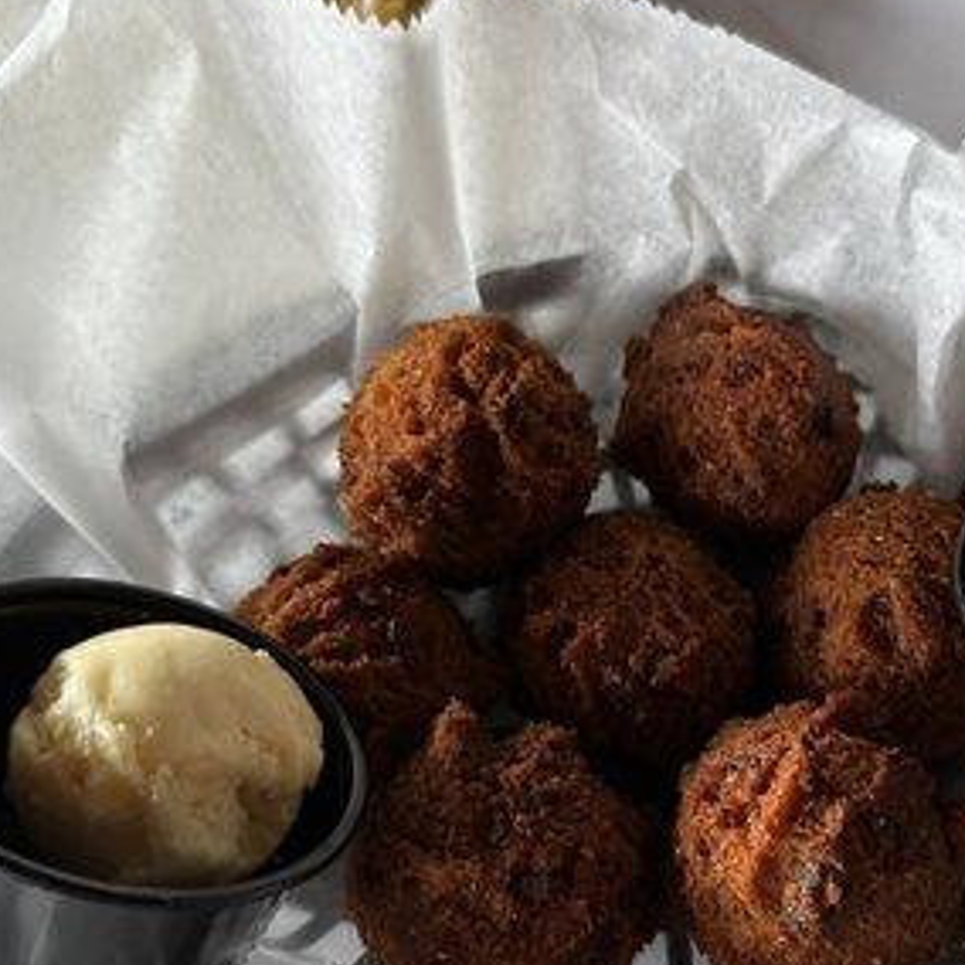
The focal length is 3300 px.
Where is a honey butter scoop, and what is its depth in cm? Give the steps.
Position in the image: (161, 759)
Edge pixels: (8, 773), (321, 742)
Apparent size = √((321 − 8)² + (773 − 742)²) = 315 px
True size ≈ 4.3 cm
Distance from the camera = focal length × true size / apparent size = 3300 × 4.3 / 315 = 45.0 cm
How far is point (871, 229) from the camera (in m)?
0.539
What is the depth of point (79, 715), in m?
0.448
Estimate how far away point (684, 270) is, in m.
0.548
